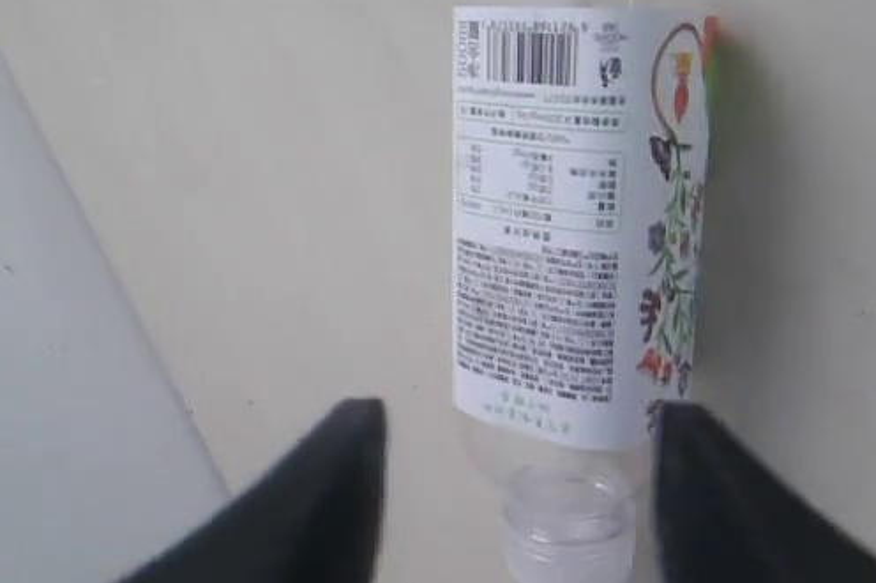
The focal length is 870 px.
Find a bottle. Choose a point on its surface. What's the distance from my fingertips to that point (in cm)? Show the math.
Where the fingertips would meet: pixel (530, 464), depth ≈ 12.0 cm
Bottle: pixel (574, 239), depth ≈ 21.1 cm
Ahead = object depth - fingertip depth = 21.1 - 12.0 = 9.1 cm
Right of the fingertips ≈ 1.2 cm
Down from the fingertips ≈ -3.0 cm
Straight-line distance = √(ahead² + right² + down²) = √(9.1² + 1.2² + (-3.0)²) = 9.7 cm
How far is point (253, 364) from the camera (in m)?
0.38
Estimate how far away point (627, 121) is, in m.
0.20
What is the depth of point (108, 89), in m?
0.39
